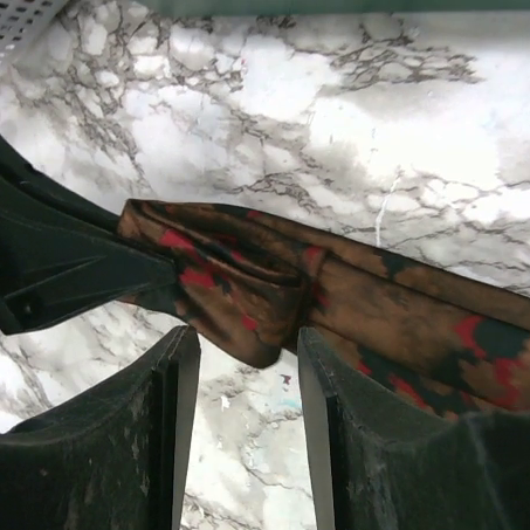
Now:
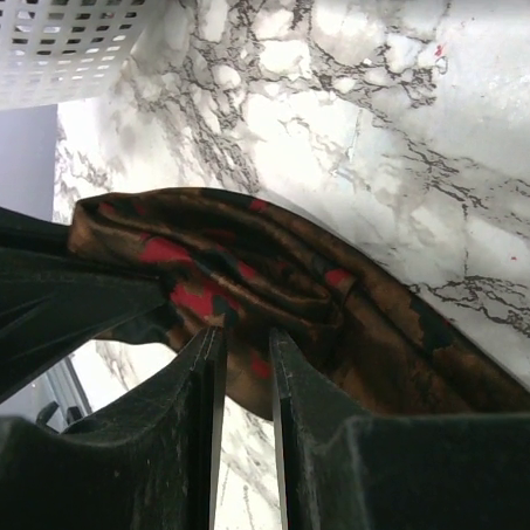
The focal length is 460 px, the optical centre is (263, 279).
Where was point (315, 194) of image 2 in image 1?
[178, 148]
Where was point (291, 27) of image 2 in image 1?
[156, 48]
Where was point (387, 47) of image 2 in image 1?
[216, 60]
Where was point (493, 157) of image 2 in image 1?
[271, 113]
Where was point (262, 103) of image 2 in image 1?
[137, 95]
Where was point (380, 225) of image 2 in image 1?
[219, 158]
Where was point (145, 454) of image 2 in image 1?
on the gripper
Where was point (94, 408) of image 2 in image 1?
out of view
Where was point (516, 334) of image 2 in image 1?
[290, 198]
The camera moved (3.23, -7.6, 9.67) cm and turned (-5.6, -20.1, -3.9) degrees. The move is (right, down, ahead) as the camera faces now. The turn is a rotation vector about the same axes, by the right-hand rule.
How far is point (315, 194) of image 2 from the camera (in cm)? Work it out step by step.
Same point in image 1: (178, 148)
Lens distortion: small
With the camera's turn undone = (178, 148) rotated by (5.6, 20.1, 3.9) degrees = (352, 97)
Parallax in y = 97 - 194 = -97 px
Pixels from centre = 97 - 279 = -182 px
Depth = (focal length * move down - pixels from centre * move ahead) / parallax = (460 * (-7.6) - (-182) * 9.67) / (-97) = (-3496 - (-1759.94)) / (-97) = -1736.06 / (-97) = 17.9 cm
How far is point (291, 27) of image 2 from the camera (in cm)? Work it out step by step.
Same point in image 1: (156, 48)
Lens distortion: small
With the camera's turn undone = (156, 48) rotated by (5.6, 20.1, 3.9) degrees = (336, -9)
Parallax in x = 336 - 291 = 45 px
Pixels from centre = 336 - 263 = 73 px
Depth = (focal length * move right - pixels from centre * move ahead) / parallax = (460 * 3.23 - 73 * 9.67) / 45 = (1485.8 - 705.91) / 45 = 779.89 / 45 = 17.3 cm
